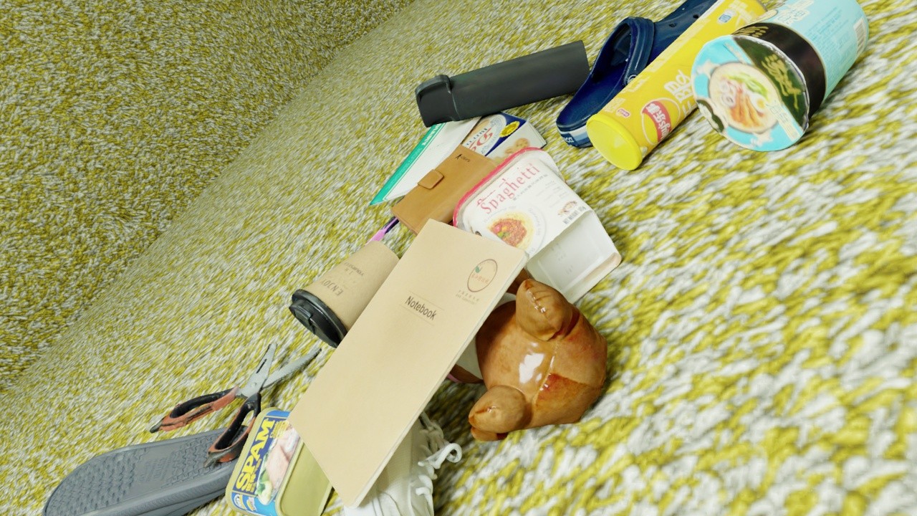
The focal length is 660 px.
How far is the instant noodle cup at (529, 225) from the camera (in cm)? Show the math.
Opposite edges: (489, 174), (590, 289)
Actual span across the view ~ 14.3 cm
Span in the image = sqrt((590 - 489)**2 + (289 - 174)**2) = 153 px
Distance = focal length * actual span / span in the image = 660 * 14.3 / 153 = 61.7 cm
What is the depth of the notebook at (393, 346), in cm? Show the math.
Opposite edges: (499, 241), (331, 485)
Actual span across the view ~ 22.6 cm
Span in the image = sqrt((499 - 331)**2 + (485 - 241)**2) = 296 px
Distance = focal length * actual span / span in the image = 660 * 22.6 / 296 = 50.4 cm
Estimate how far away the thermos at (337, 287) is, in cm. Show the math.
Opposite edges: (380, 241), (313, 333)
Actual span across the view ~ 14.2 cm
Span in the image = sqrt((380 - 313)**2 + (333 - 241)**2) = 114 px
Distance = focal length * actual span / span in the image = 660 * 14.2 / 114 = 82.2 cm
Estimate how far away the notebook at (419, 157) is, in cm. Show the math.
Opposite edges: (369, 204), (479, 118)
Actual span across the view ~ 21.3 cm
Span in the image = sqrt((479 - 369)**2 + (204 - 118)**2) = 140 px
Distance = focal length * actual span / span in the image = 660 * 21.3 / 140 = 100.4 cm
